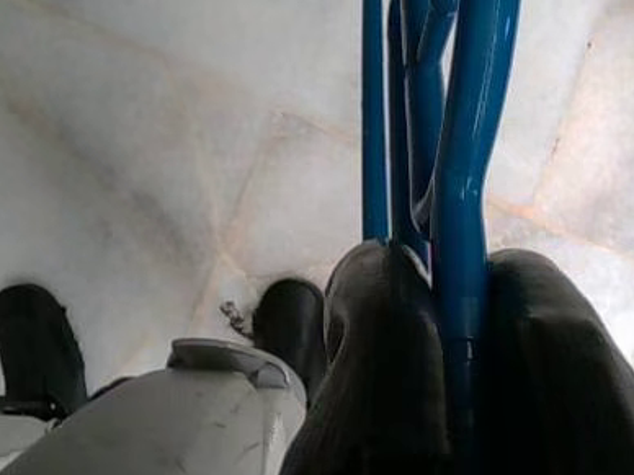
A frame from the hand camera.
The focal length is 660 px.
how far away is the spot at pixel (201, 142) from the camera in this shot
63.4cm
What's the camera's distance to the spot at pixel (631, 180)?
62.3cm
Where along the depth axis is the spot at pixel (389, 252), counting from the camera?
8.5cm
What depth would a depth sensor at the camera report for the spot at pixel (15, 157)?
64.8cm
Work out how far the spot at pixel (607, 165) is from the camera's viewpoint.
62.3cm
closer one? the spot at pixel (458, 304) / the spot at pixel (198, 229)
The spot at pixel (458, 304)
Can you estimate how far the spot at pixel (631, 180) is from the spot at pixel (15, 157)?
58.9cm
Length of the straight line joining the spot at pixel (198, 229) and the spot at pixel (201, 142)?
8.1cm
